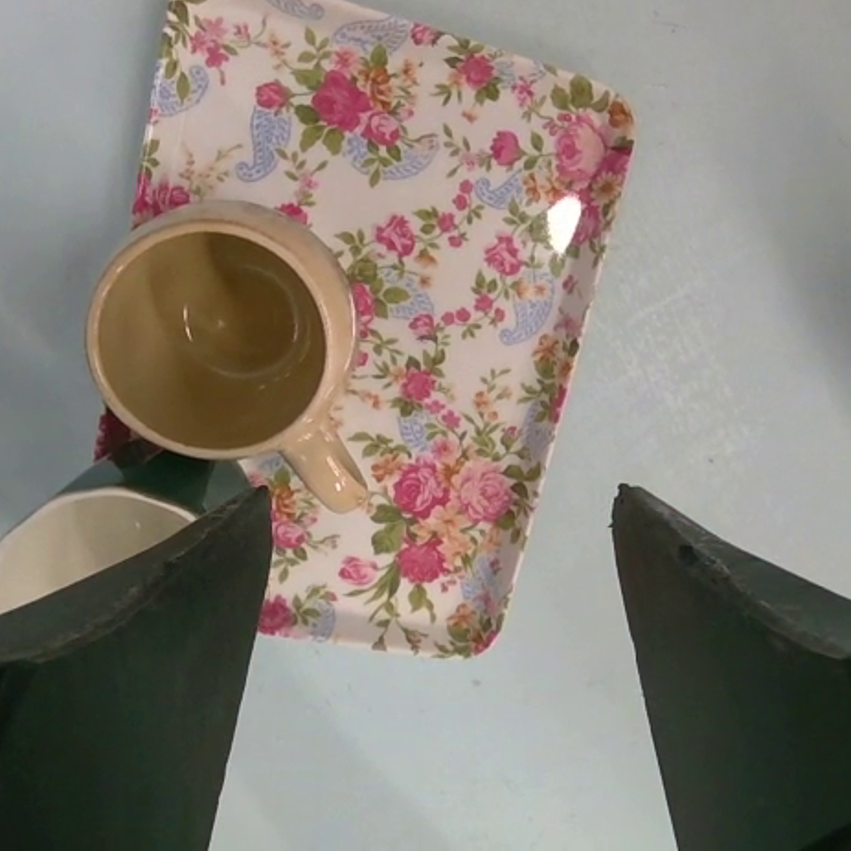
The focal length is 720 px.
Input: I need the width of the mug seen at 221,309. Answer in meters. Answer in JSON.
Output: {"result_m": 0.091}
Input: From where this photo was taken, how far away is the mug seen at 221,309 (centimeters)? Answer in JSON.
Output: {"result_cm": 32.0}
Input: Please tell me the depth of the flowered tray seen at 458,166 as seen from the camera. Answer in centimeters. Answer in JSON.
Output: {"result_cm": 33.8}
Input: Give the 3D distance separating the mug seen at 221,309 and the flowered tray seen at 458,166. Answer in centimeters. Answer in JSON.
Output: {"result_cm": 12.8}
